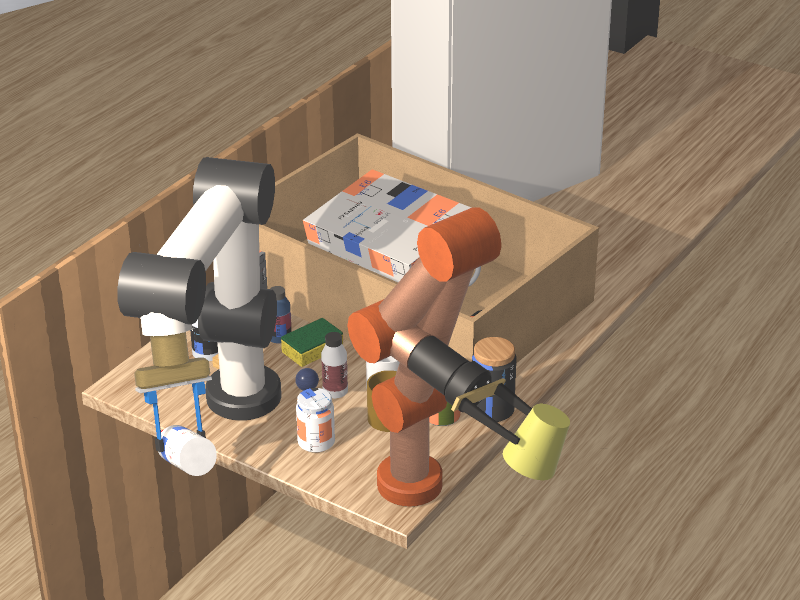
Question: the depth at the ball at (x=306, y=379)? Tell me briefly.
Answer: The range from the camera to the ball at (x=306, y=379) is 3.09 metres.

Question: Find the depth of the jar at (x=315, y=420). Tell me briefly.
Answer: The estimated depth of the jar at (x=315, y=420) from the camera is 2.93 metres.

Question: Less than 11 metres between the lens and the spot at (x=617, y=337)?
Answer: Yes.

Question: How far does the camera sit from the bottle at (x=334, y=366)? Tell me briefly.
Answer: Looking through the camera, the bottle at (x=334, y=366) is about 3.06 metres away.

Question: So is the spot at (x=648, y=565) further from the camera than 5 metres, would you say?
Answer: No.

Question: I need to know: is the spot at (x=409, y=357) over 1 metre from the camera?
Answer: Yes.

